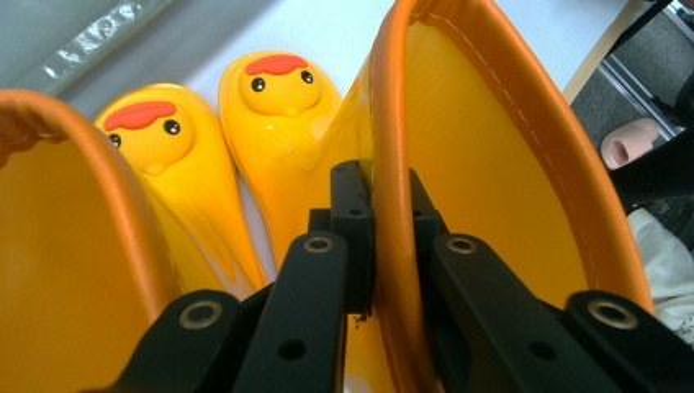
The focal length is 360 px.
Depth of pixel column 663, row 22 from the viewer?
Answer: 1208 mm
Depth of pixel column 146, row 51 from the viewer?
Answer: 243 mm
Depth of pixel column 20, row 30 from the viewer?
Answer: 225 mm
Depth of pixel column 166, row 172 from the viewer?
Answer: 195 mm
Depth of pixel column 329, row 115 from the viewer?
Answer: 229 mm
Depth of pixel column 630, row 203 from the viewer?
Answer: 515 mm
